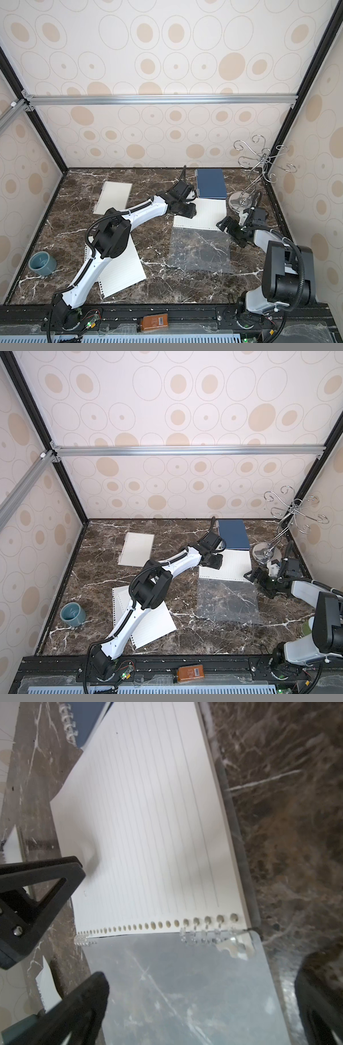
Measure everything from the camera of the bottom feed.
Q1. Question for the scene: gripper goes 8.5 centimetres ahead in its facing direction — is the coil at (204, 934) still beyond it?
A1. no

